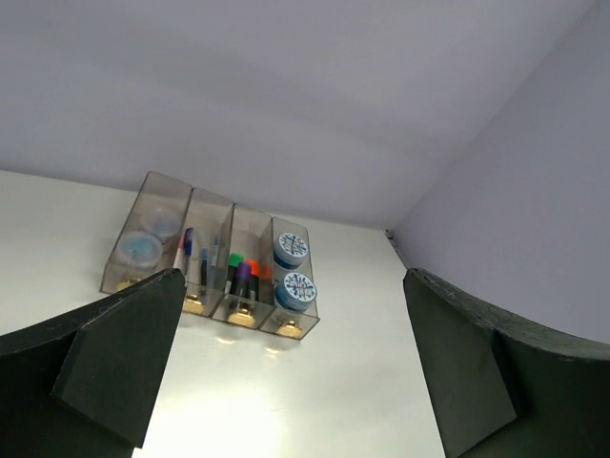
At what distance from the camera does the spot at x=496, y=186 appear in centimeters? No need to be exact. Tell me briefly.
=> 85 cm, roughly.
How far away from the viewer does the spot at x=305, y=120 sit in centimeters? No need to be exact. Tell me briefly.
=> Somewhere near 70 cm.
farther from camera: the spot at x=413, y=347 or the spot at x=111, y=71? Answer in a sentence.
=> The spot at x=413, y=347 is the farther one.
Of the spot at x=356, y=149 and the spot at x=104, y=240, which is a longer way from the camera? Answer in a sentence.
=> My answer is the spot at x=356, y=149.
How far is the spot at x=403, y=29 from where the picture was taken in centimeters? No need to be exact. Answer in a sentence.
=> That's 63 cm.
how far between the spot at x=403, y=29 and the spot at x=356, y=149
Measure in centimeters. No need to be exact. Answer in a sentence.
=> It's about 25 cm.
